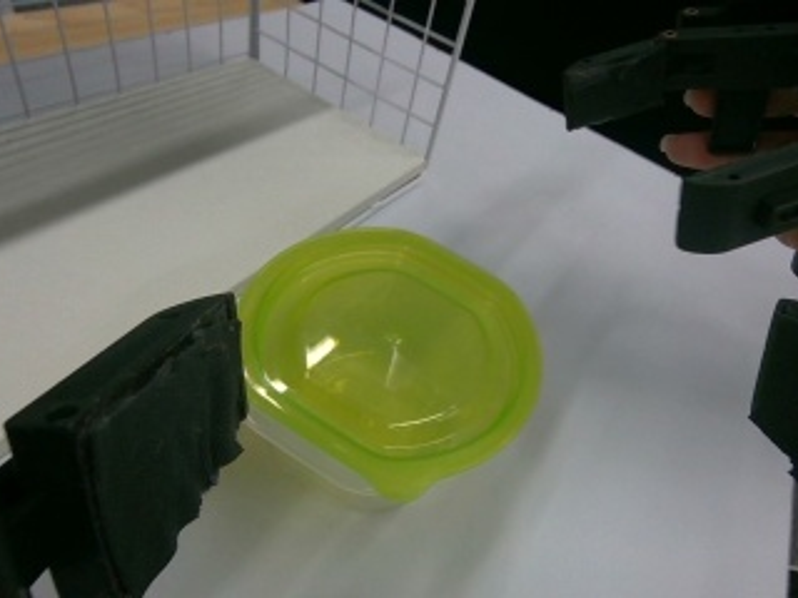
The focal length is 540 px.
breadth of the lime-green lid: 0.101 m
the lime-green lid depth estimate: 0.190 m
